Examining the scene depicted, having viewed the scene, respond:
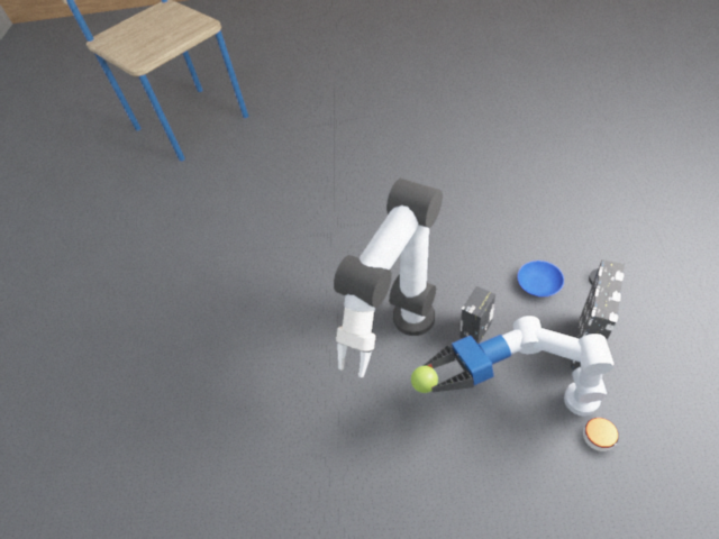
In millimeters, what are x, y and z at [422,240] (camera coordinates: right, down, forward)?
(173, -78, 1466)

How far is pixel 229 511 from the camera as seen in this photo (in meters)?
1.472

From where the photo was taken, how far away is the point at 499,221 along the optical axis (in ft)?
6.564

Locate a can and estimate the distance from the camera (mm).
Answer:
(600,434), 1452 mm

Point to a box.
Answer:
(478, 314)

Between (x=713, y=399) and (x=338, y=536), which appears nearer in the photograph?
(x=338, y=536)

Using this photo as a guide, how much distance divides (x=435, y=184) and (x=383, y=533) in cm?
130.1

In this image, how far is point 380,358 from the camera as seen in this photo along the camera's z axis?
5.600 feet

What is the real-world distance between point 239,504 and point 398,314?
73.0 cm

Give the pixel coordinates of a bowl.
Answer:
[540, 279]

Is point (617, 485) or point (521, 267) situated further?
point (521, 267)

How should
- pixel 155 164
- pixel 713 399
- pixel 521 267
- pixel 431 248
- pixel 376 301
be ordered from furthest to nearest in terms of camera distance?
1. pixel 155 164
2. pixel 431 248
3. pixel 521 267
4. pixel 713 399
5. pixel 376 301

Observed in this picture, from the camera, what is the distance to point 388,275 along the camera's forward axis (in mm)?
1359

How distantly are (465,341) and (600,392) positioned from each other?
0.371 meters

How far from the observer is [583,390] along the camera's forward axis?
1.432 meters

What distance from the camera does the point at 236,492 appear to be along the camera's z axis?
1502 millimetres

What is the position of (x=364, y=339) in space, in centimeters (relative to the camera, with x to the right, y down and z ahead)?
(1.3, 17.7, 135.6)

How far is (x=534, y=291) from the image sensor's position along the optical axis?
179.1 centimetres

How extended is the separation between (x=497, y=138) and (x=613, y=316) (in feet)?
3.726

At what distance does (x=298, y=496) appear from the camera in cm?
147.5
